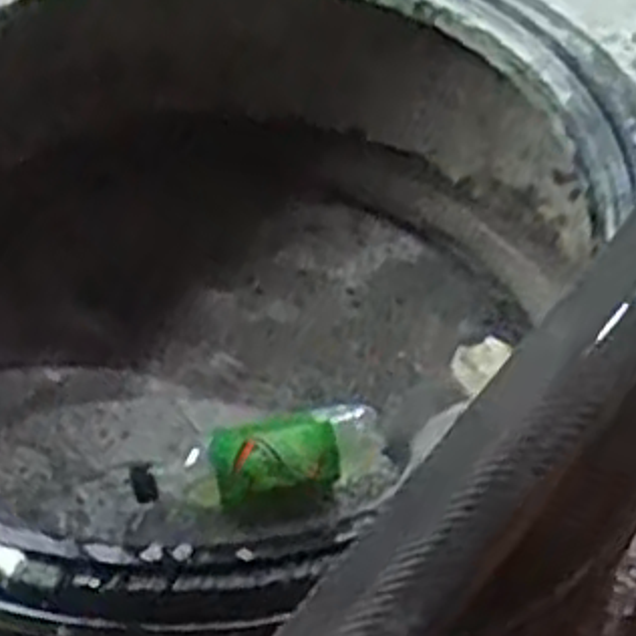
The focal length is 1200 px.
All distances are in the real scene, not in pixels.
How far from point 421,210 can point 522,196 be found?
97 mm

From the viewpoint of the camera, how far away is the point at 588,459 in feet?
1.941

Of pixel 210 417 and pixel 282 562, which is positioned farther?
pixel 210 417

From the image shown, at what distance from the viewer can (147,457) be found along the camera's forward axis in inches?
36.49

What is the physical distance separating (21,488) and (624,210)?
489 millimetres

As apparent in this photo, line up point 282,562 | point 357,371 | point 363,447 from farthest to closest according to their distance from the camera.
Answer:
point 357,371 → point 363,447 → point 282,562

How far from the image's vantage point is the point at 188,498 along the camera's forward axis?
89.7 centimetres

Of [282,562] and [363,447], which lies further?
[363,447]

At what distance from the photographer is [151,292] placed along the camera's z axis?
1.032 m

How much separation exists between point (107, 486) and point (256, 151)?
0.372 meters

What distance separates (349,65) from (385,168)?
0.355ft

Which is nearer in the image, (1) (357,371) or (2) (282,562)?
(2) (282,562)

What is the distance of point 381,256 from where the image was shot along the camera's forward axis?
3.594 feet

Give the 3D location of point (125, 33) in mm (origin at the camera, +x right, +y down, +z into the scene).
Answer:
(-170, -249, 1066)

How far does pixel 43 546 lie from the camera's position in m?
0.600

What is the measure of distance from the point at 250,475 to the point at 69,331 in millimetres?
256

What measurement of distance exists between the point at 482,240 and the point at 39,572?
0.591 m

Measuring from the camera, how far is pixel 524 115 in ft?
3.144

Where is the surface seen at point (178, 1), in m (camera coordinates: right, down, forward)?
(-0.118, -0.263, 1.020)

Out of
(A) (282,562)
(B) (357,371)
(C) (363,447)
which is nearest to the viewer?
(A) (282,562)

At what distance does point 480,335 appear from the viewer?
102.3cm

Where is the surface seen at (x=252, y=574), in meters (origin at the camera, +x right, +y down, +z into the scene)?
(-0.032, 0.129, 0.593)

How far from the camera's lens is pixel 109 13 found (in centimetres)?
105.2
